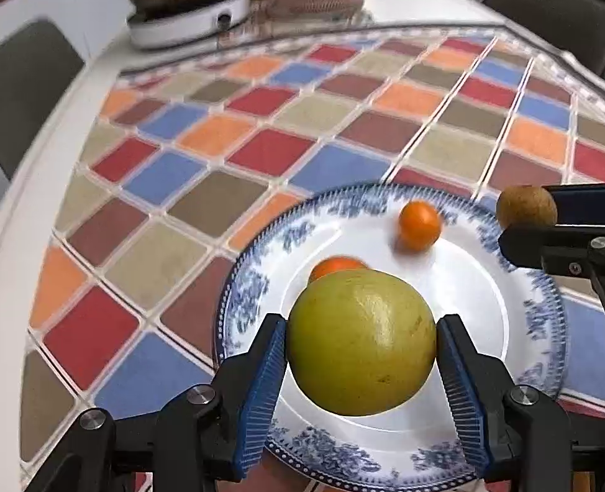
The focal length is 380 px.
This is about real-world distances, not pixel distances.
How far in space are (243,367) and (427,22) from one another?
0.696 m

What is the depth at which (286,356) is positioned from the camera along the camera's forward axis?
115 mm

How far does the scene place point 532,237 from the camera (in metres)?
0.122

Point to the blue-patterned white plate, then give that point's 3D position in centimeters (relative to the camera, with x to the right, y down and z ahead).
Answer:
(546,332), at (14.5, 5.5, 19.3)

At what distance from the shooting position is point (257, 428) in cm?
8.1

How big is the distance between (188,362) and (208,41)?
572 millimetres

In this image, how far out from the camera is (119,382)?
219mm

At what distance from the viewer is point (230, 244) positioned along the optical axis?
284 millimetres

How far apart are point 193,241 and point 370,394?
22.2 centimetres

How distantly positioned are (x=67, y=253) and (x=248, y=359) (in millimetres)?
284

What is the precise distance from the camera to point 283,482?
6.86 inches

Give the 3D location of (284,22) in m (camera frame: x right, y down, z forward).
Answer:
(-0.047, -0.407, 0.618)

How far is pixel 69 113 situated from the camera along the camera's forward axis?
0.483 m

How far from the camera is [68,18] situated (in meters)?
1.228

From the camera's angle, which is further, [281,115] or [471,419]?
[281,115]

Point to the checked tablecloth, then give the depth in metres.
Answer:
(266,151), 0.353 metres

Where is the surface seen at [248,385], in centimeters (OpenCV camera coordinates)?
(-1.3, 3.2, 8.5)

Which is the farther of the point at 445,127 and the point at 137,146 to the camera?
the point at 137,146

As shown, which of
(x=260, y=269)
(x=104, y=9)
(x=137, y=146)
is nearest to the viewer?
(x=260, y=269)
